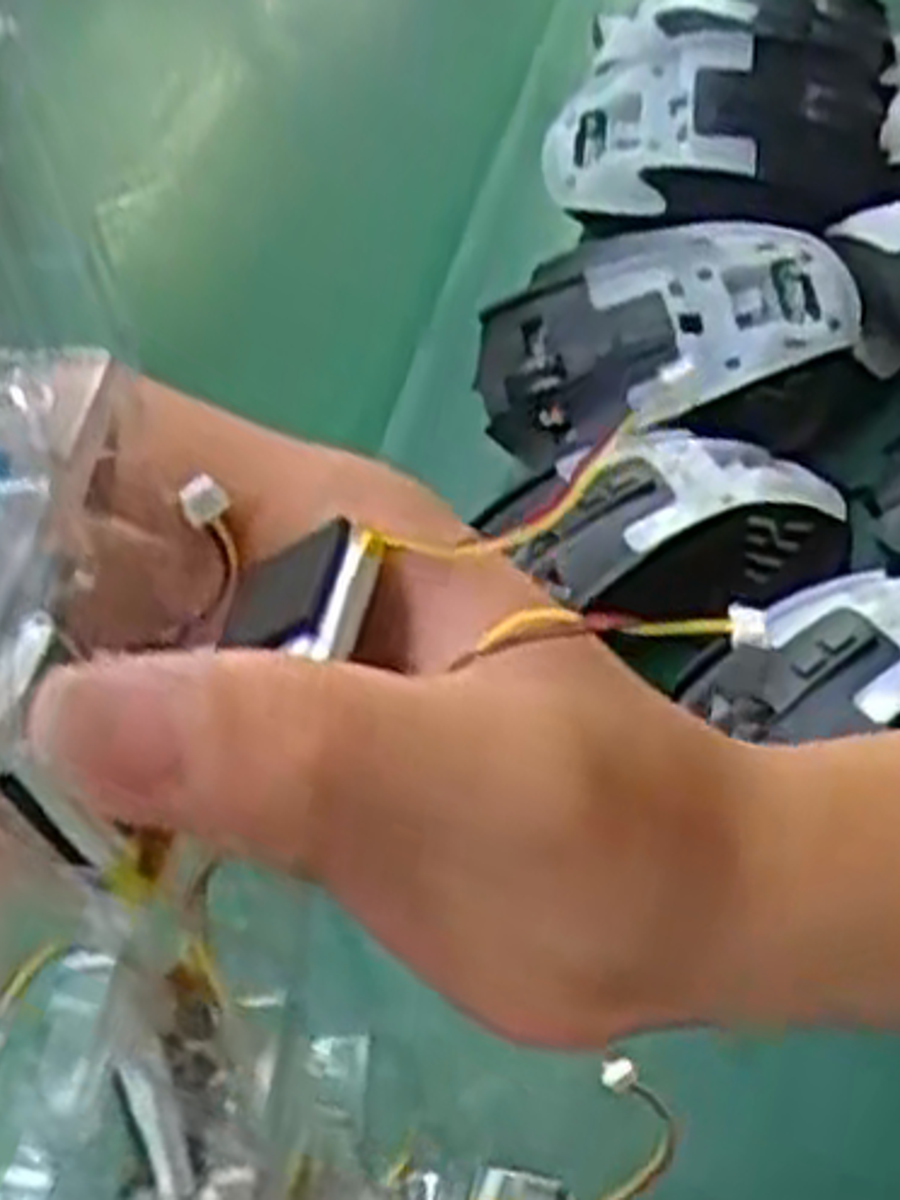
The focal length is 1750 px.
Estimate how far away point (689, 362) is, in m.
0.50
